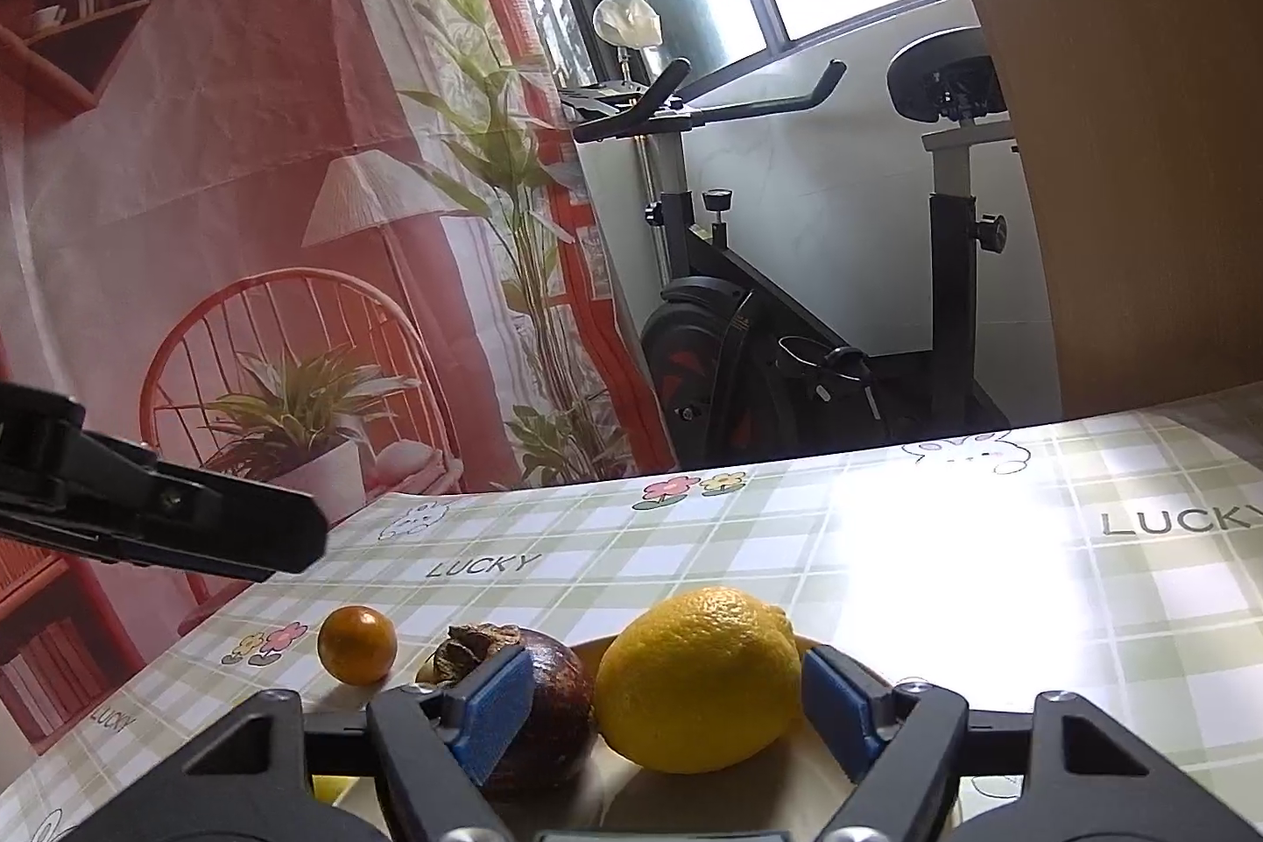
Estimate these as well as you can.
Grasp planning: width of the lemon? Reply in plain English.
Probably around 64 mm.
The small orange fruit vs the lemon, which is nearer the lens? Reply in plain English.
The lemon is nearer the lens.
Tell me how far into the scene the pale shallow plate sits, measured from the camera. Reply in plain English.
About 179 mm from the camera.
